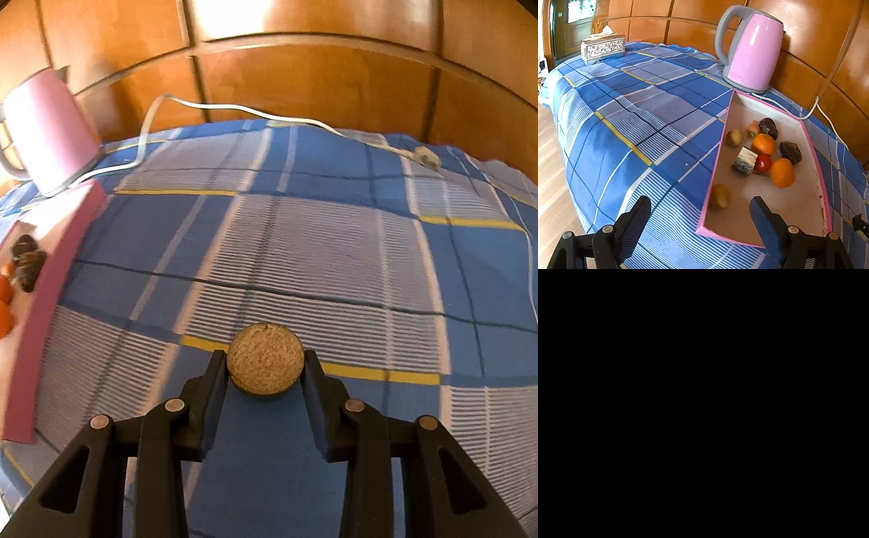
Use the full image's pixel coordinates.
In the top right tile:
I wonder if the cut wedge seen at (x=745, y=161) is further away from the camera than the silver tissue box seen at (x=603, y=48). (Y/N) N
From this vantage point, how far off is the pink kettle seen at (x=754, y=51)? Tell me briefly. 33.9cm from the camera.
Pick the nearer of the red tomato seen at (x=763, y=163) and the point at (x=790, y=95). Answer in a sentence. I'd say the red tomato seen at (x=763, y=163).
